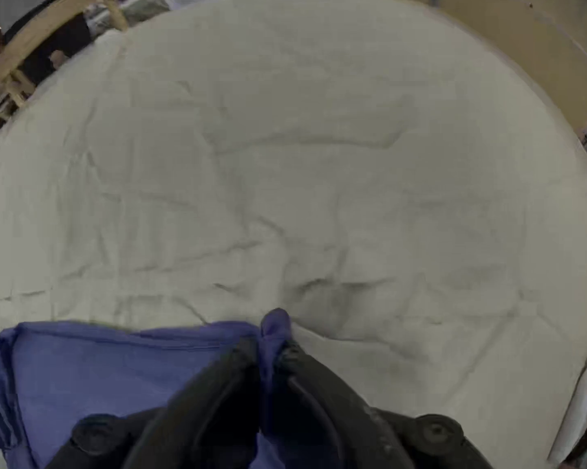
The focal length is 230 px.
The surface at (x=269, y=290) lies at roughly 13.2 centimeters from the camera.
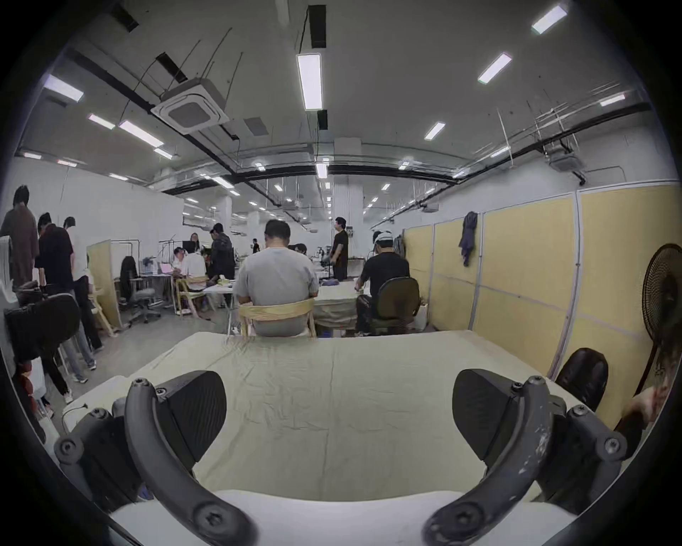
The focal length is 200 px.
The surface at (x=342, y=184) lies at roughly 679.0 centimeters from the camera.
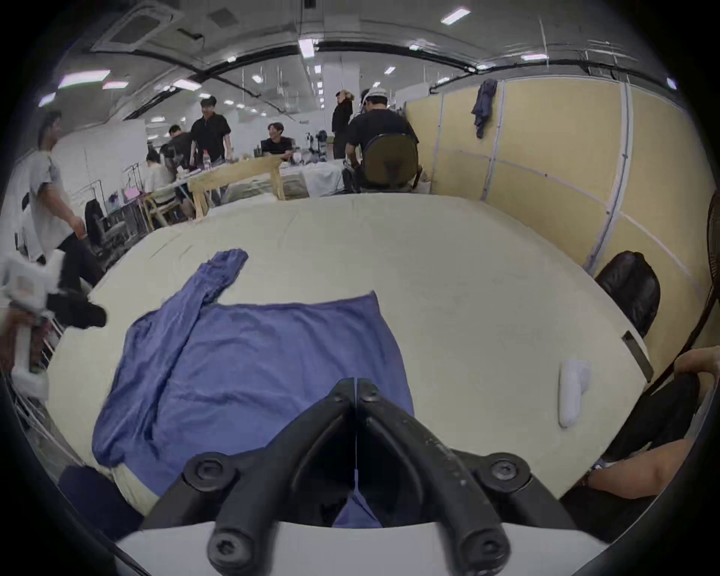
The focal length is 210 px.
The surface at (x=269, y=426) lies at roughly 20.1 centimeters from the camera.
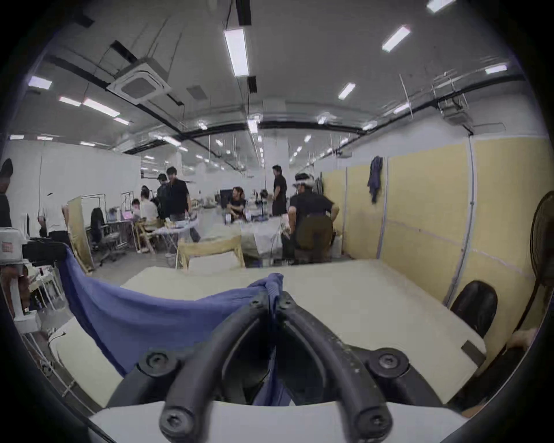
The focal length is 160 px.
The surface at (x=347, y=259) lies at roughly 228.7 centimeters from the camera.
